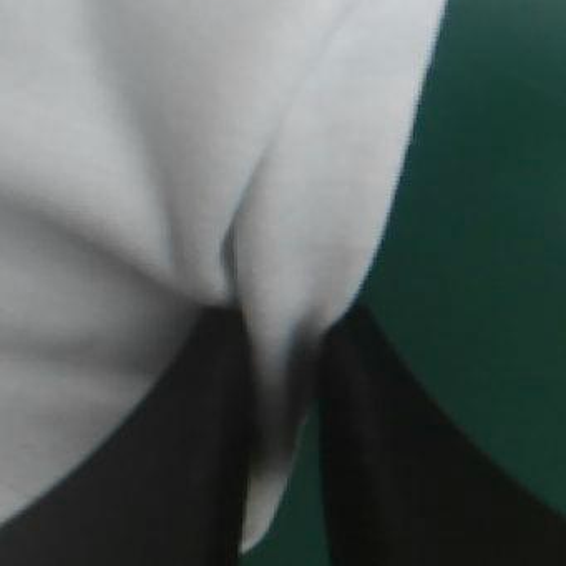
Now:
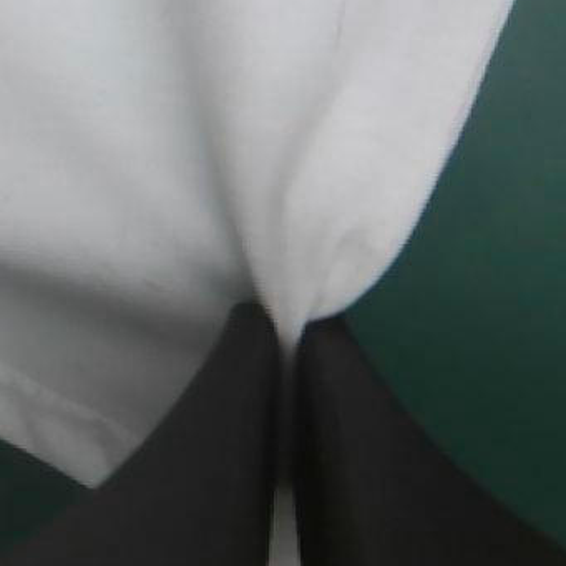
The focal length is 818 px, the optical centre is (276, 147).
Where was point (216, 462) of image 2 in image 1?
on the gripper
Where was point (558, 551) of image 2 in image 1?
on the gripper
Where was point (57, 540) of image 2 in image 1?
on the gripper
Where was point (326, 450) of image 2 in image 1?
on the gripper
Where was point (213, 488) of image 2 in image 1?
on the gripper
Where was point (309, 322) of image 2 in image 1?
on the gripper
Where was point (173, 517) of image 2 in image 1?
on the gripper
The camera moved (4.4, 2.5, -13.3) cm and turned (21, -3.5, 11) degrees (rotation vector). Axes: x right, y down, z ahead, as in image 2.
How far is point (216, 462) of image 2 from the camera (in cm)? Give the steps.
Same point in image 1: it moves with the camera, so can't triangulate
Depth ≈ 7.8 cm
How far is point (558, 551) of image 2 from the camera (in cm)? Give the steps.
Same point in image 1: it moves with the camera, so can't triangulate
Depth ≈ 6.4 cm
